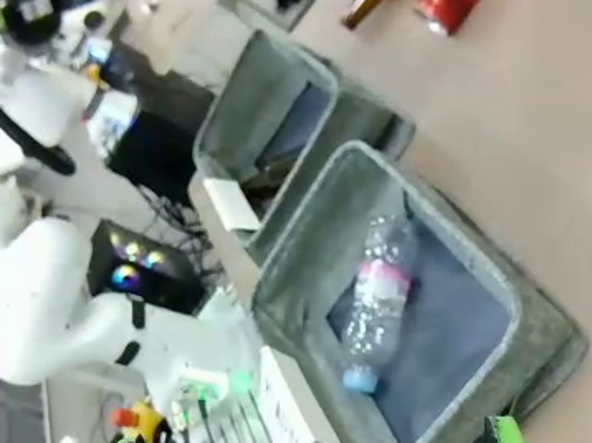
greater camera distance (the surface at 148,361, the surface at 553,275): The surface at 148,361.
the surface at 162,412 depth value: 93.8 cm.
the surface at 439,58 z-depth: 81.0 cm.
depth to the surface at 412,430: 56.6 cm.
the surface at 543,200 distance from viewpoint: 56.4 cm.
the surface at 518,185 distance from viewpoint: 59.9 cm.
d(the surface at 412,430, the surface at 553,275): 20.6 cm.
